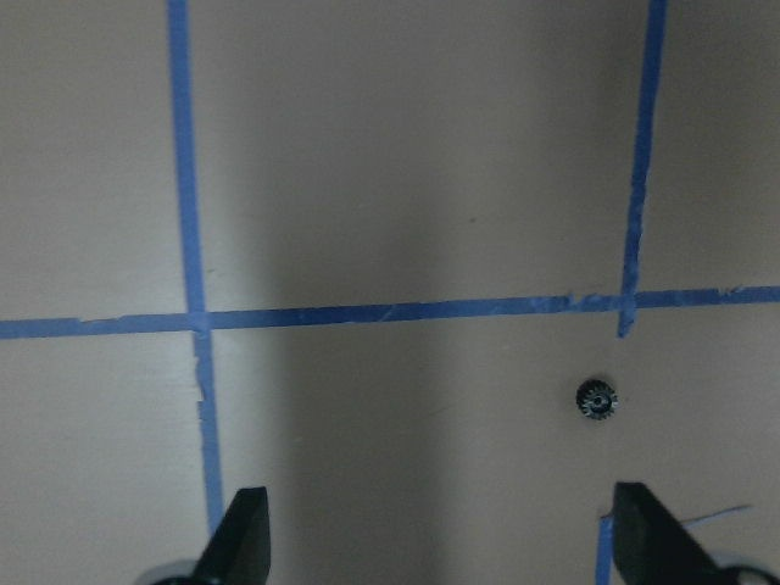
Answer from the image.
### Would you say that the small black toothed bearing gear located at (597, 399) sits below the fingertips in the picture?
No.

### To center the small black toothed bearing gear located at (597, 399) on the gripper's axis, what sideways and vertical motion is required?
Right: 109 millimeters and down: 24 millimeters.

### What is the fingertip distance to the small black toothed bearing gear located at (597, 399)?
207 millimeters.

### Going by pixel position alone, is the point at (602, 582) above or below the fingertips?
Below.

